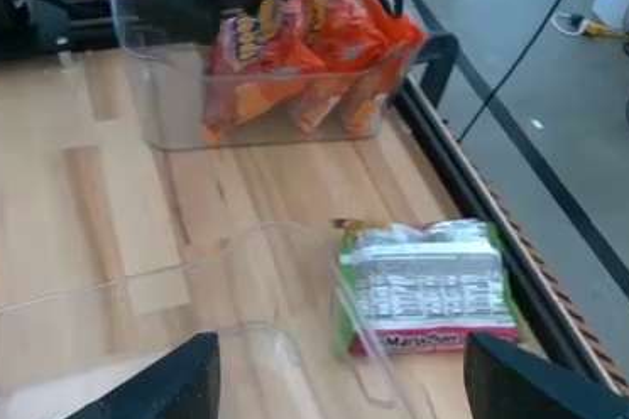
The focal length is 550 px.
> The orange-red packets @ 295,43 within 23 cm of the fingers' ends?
No.
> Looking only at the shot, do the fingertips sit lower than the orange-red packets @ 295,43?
Yes.
